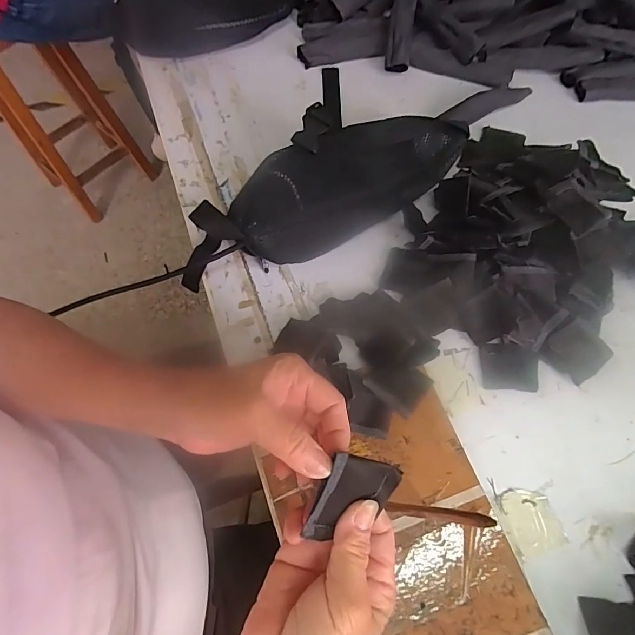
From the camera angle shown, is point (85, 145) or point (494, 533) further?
point (85, 145)

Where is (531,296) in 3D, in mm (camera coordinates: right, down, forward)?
(208, -20, 380)

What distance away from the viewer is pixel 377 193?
0.432 m

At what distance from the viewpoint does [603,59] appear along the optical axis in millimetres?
541

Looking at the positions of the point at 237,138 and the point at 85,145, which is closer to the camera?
the point at 237,138

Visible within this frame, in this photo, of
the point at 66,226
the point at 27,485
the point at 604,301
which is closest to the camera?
the point at 27,485

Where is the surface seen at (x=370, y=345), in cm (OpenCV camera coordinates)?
(5.5, 2.9, 40.8)

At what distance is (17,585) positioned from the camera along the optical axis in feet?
0.623

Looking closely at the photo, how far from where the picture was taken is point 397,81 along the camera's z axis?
1.898 ft

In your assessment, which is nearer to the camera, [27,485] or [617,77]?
[27,485]

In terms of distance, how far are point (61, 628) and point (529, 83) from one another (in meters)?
0.760

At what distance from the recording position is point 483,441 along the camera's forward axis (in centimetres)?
37.5

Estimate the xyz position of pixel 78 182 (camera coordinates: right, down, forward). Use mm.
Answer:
(-809, -456, 1326)

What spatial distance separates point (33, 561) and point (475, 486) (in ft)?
1.063

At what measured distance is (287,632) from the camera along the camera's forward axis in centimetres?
20.1

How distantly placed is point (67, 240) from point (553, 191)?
1.589 metres

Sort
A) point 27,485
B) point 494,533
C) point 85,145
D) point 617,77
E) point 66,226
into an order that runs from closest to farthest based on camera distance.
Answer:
point 27,485 < point 494,533 < point 617,77 < point 66,226 < point 85,145

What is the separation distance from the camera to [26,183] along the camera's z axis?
5.142 feet

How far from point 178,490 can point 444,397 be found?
26.8 cm

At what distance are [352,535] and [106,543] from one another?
0.168 meters

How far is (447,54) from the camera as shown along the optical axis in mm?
565

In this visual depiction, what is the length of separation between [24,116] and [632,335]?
4.996 ft

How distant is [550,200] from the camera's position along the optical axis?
0.382 meters
